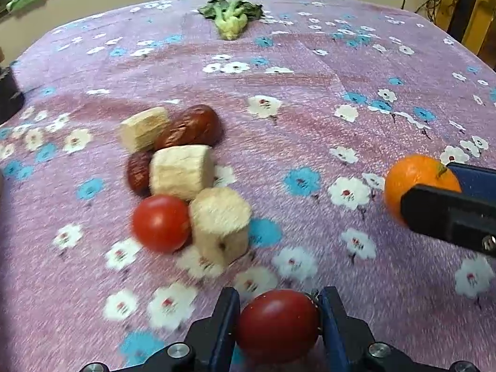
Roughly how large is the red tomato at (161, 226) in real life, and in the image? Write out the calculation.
Physical size ≈ 2.8 cm
Opposite edges: (161, 194), (161, 252)
Size in the image = 252 − 194 = 58 px
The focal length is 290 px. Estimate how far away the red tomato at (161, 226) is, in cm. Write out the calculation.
Depth = focal length × physical size ÷ size in the image = 290 × 2.8 ÷ 58 = 14.0 cm
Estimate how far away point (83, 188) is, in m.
0.17
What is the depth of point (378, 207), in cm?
17.3
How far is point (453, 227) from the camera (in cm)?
8.2
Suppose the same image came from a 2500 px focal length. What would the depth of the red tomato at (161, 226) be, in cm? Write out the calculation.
Depth = focal length × physical size ÷ size in the image = 2500 × 2.8 ÷ 58 = 120.7 cm
